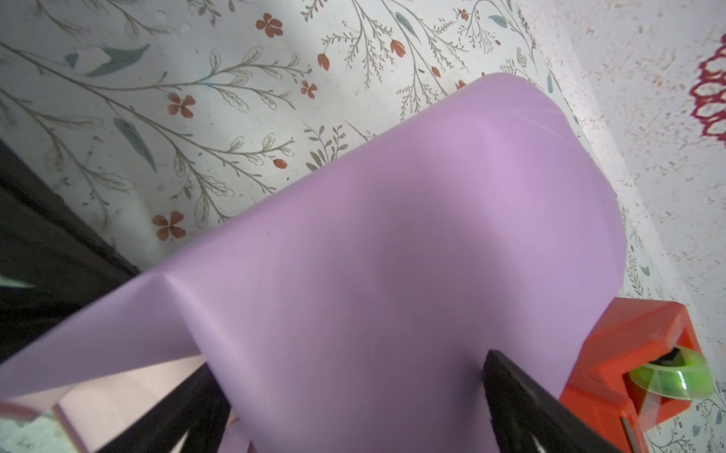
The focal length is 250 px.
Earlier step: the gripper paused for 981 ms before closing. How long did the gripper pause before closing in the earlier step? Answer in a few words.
981 ms
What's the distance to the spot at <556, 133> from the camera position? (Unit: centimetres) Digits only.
13.9
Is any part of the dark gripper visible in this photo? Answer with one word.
Yes
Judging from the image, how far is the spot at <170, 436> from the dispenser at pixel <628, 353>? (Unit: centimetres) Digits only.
28.1
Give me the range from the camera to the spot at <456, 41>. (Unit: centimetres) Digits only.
25.6
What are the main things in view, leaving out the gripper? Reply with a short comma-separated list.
purple sheet-like object, floral cloth, orange holder with green roll
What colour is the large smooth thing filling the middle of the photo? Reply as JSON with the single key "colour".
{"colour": "purple"}
